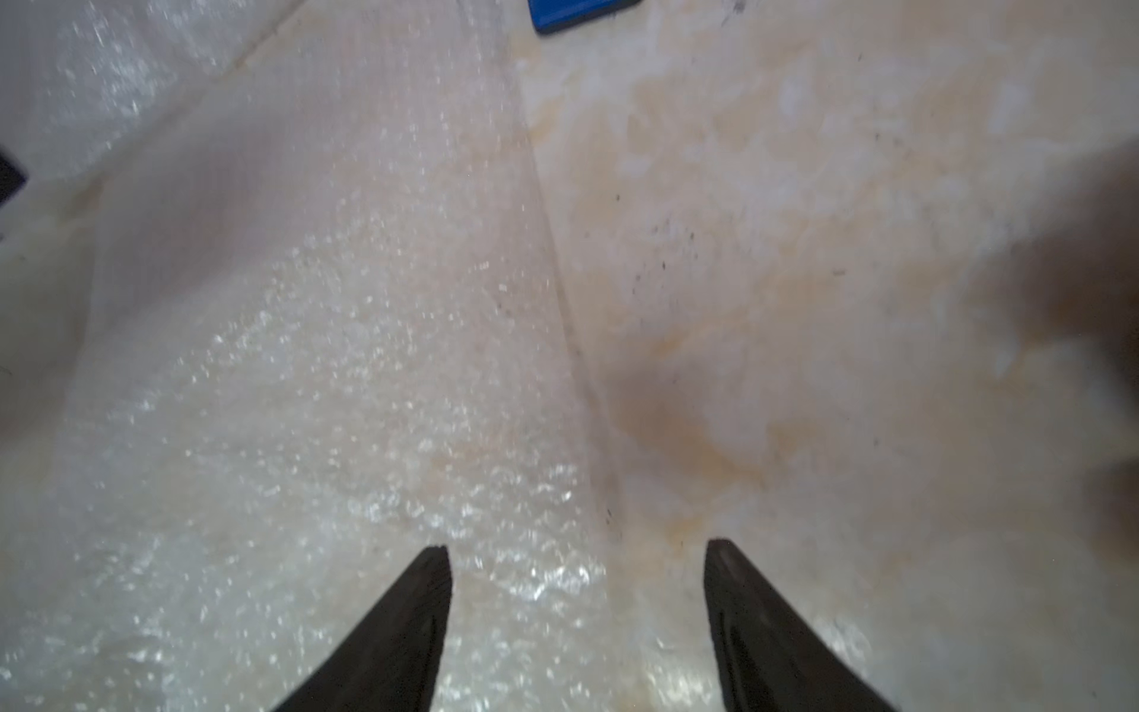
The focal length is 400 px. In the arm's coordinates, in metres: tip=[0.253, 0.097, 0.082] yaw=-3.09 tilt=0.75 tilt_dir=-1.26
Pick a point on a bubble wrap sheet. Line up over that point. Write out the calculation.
Bubble wrap sheet: at (326, 409)
Where the gripper would land: (619, 528)
Gap right in the picture ≈ -0.153 m
Gap up in the picture ≈ 0.050 m
Picture right, in the arm's axes = (cos(yaw), sin(yaw)) = (cos(-3.09), sin(-3.09)) = (-0.999, -0.052)
Picture up, in the arm's axes = (-sin(yaw), cos(yaw)) = (0.052, -0.999)
Move = gap right × picture right + gap up × picture up = -0.153 × (-0.999, -0.052) + 0.050 × (0.052, -0.999) = (0.155, -0.042) m
Target = tip + move = (0.253, 0.097) + (0.155, -0.042) = (0.408, 0.055) m
Distance to move = √(0.155² + (-0.042)²) = 0.161 m
Lined up already (within 0.02 m)? 0.161 ≥ 0.02, so no
